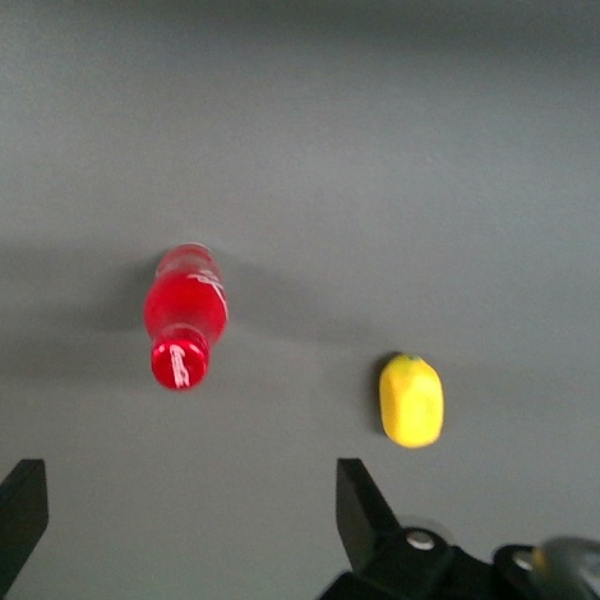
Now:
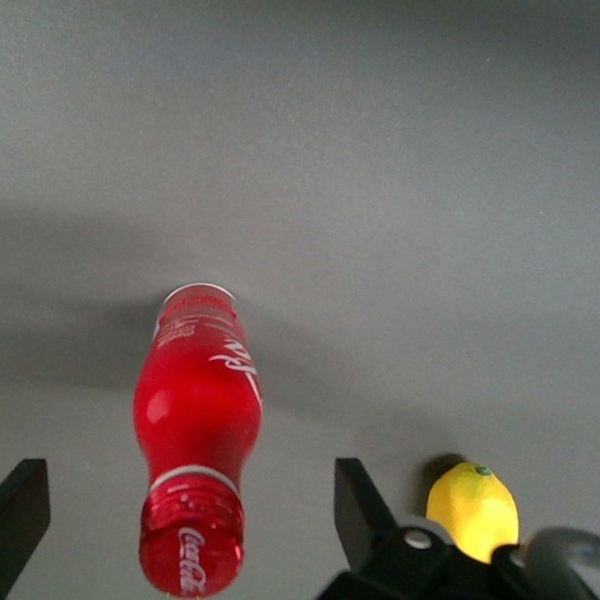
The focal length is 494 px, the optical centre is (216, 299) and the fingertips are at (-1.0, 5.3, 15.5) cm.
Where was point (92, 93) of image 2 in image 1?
[91, 116]
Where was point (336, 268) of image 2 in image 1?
[283, 219]
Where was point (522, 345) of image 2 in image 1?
[433, 261]
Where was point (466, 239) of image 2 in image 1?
[376, 185]
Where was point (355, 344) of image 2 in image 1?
[306, 274]
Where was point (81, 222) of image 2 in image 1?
[94, 210]
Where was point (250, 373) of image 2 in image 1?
[217, 286]
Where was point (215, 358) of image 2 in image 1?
[191, 276]
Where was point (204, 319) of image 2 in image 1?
[187, 260]
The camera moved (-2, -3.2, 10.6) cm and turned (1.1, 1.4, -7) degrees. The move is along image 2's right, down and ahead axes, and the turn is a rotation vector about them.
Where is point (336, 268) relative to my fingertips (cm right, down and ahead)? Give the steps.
Same point in image 1: (283, 219)
Lens distortion: small
Corrected for the turn = (283, 219) rotated by (-1.1, -1.4, 7) degrees = (279, 237)
Shift in x = 279 - 336 = -57 px
Pixels from centre = 279 - 216 = 63 px
Depth = (focal length × move right - pixels from centre × move ahead) / shift = (494 × (-2) - 63 × 10.6) / (-57) = (-988 - 667.8) / (-57) = -1655.8 / (-57) = 29.0 cm
Right of the camera = (x - centre x) × depth / focal length = (336 - 216) × 29.0 / 494 = 7.0 cm
Down from the camera = (y - centre y) × depth / focal length = (268 - 299) × 29.0 / 494 = -1.8 cm
Offset = (right, down, depth) - fingertips = (7.0, -1.8, 29.0) - (-1.0, 5.3, 15.5) = (8.0, -7.1, 13.5) cm
If I closed now, would that point be between the fingertips? no
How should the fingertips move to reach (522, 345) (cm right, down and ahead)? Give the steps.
Same point in image 1: (433, 261)
Lens distortion: small
Corrected for the turn = (433, 261) rotated by (-1.1, -1.4, 7) degrees = (421, 297)
Shift in x = 421 - 522 = -101 px
Pixels from centre = 421 - 216 = 205 px
Depth = (focal length × move right - pixels from centre × move ahead) / shift = (494 × (-2) - 205 × 10.6) / (-101) = (-988 - 2173) / (-101) = -3161 / (-101) = 31.3 cm
Right of the camera ≈ 19.6 cm
Down from the camera ≈ 3.0 cm
Offset = (right, down, depth) - fingertips = (19.6, 3.0, 31.3) - (-1.0, 5.3, 15.5) = (20.6, -2.3, 15.8) cm
If I closed now, would that point be between the fingertips? no
